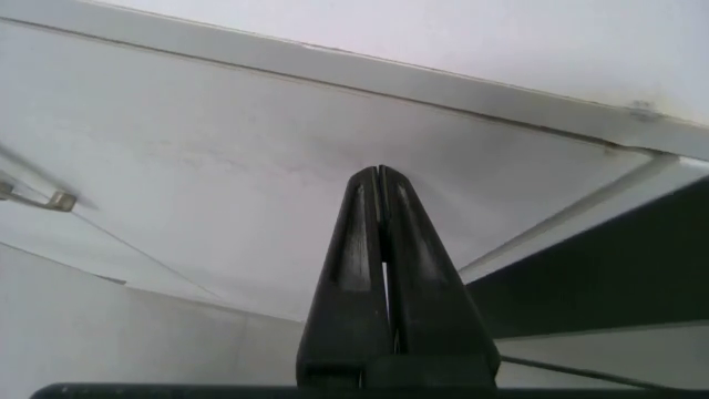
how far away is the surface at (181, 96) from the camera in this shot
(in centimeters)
13
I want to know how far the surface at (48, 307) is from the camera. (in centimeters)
88
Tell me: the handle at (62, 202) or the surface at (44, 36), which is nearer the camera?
surface at (44, 36)
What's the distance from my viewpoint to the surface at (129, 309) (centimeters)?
89
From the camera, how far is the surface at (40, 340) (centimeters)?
85
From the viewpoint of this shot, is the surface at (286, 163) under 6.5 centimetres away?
No.
